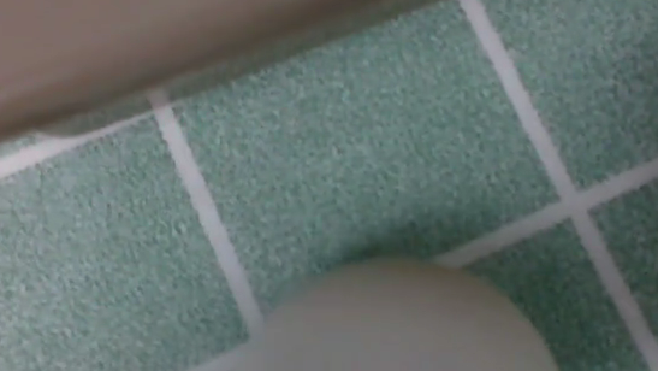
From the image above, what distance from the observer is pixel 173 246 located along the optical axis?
0.152 meters

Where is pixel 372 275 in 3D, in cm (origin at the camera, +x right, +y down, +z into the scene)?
(0.5, 1.0, 12.1)

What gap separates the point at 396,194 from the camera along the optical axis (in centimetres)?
15.2

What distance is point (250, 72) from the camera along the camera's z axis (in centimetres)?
15.7

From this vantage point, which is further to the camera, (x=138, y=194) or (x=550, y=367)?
(x=138, y=194)

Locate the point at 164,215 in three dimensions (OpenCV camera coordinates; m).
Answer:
(-0.023, 0.004, 0.153)

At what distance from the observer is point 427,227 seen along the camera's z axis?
15.1cm

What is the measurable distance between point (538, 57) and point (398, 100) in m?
0.021

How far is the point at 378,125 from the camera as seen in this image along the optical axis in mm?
155

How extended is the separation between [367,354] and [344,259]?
1.54 inches

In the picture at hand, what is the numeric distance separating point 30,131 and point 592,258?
97mm

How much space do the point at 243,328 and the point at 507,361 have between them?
0.047 meters

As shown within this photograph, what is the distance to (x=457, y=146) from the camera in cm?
15.4

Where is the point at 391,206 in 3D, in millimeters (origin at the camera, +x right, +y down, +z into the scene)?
(9, 3, 152)

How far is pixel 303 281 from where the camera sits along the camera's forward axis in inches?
5.90

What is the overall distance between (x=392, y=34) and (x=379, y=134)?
1.5 centimetres

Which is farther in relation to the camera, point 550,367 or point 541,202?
point 541,202

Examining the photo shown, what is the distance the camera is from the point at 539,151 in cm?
15.3

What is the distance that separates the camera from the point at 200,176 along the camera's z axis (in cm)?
15.5
